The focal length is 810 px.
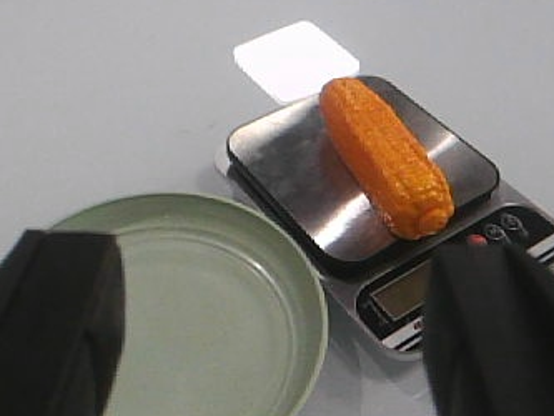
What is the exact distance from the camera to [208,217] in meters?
0.52

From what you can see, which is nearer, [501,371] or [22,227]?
[501,371]

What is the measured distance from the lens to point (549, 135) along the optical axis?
596 millimetres

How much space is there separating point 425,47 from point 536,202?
19.0 cm

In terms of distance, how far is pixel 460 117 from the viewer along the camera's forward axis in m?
0.61

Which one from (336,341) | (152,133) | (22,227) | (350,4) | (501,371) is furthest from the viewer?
(350,4)

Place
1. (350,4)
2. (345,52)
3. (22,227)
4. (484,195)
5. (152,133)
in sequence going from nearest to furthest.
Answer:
(484,195)
(22,227)
(152,133)
(345,52)
(350,4)

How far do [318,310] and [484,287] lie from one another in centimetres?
35.8

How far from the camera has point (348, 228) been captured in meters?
0.48

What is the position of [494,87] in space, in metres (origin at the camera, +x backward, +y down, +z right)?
(-0.639, -0.095, 0.172)

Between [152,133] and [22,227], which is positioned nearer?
[22,227]

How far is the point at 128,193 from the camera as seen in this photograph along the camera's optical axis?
56.2cm

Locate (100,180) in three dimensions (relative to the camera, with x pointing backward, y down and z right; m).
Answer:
(-0.574, -0.019, -0.123)

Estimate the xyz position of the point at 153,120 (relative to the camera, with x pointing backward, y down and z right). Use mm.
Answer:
(-617, -66, -94)

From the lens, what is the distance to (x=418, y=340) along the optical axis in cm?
44.8

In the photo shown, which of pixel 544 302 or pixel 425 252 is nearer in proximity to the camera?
pixel 544 302

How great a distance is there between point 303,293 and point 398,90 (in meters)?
0.18

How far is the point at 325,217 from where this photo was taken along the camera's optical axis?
0.49m

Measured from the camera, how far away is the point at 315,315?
18.00 inches

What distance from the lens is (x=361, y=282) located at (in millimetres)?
475

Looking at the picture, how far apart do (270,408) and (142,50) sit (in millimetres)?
358

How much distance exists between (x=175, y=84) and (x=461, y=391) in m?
0.57

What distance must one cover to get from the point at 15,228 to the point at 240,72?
0.22m
